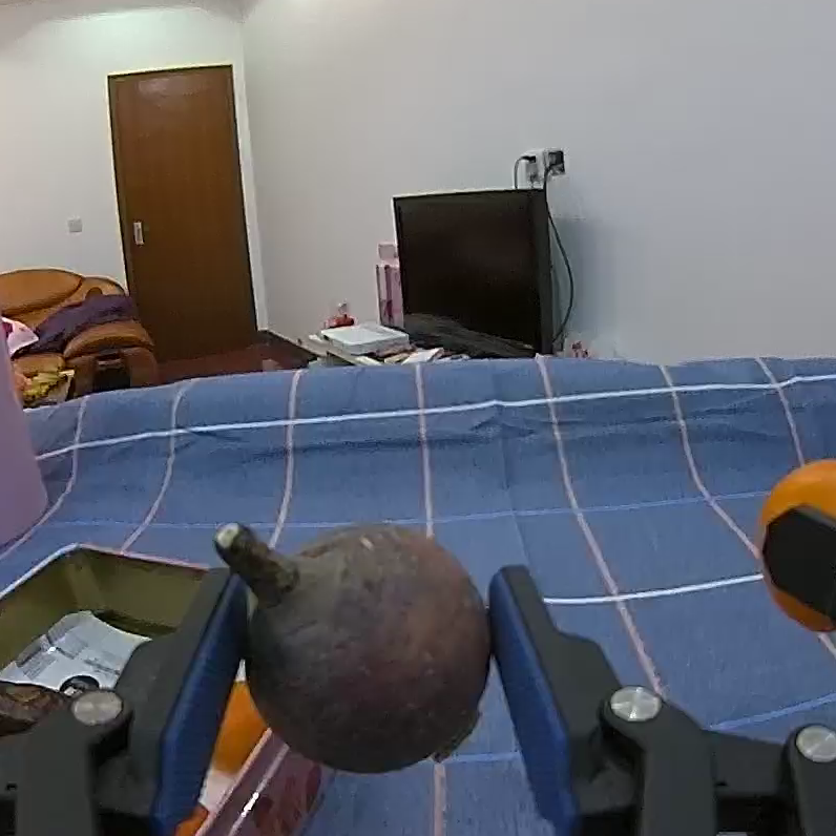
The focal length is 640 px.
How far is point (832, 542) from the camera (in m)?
0.10
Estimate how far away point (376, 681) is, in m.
0.10
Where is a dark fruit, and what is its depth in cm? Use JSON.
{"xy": [370, 628], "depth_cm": 10.0}
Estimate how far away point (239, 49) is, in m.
4.01
